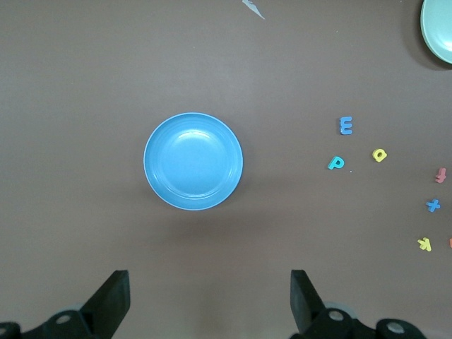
Side to side, the width of the blue plate is about 7.8 in.
